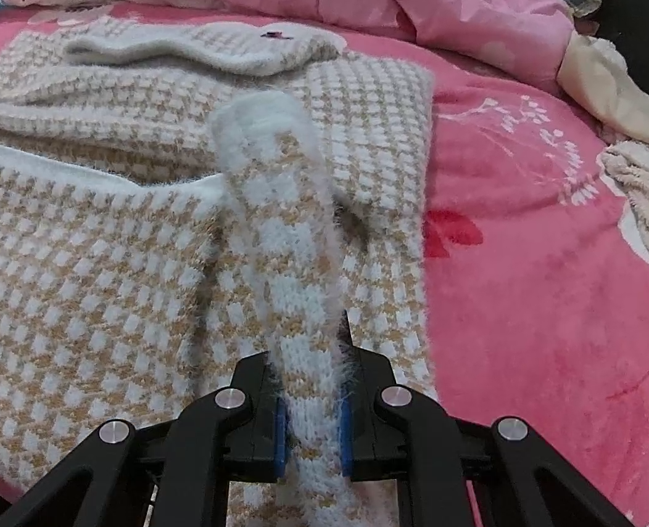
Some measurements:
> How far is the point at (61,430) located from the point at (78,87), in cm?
About 22.3 centimeters apart.
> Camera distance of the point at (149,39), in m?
The camera is 0.233 meters from the point at (149,39).
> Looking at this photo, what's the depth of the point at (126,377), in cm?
It's about 13.5 centimeters away.
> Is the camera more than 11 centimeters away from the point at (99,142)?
yes
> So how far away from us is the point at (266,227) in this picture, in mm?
The depth is 95 millimeters.
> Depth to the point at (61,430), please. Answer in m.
Approximately 0.114 meters.
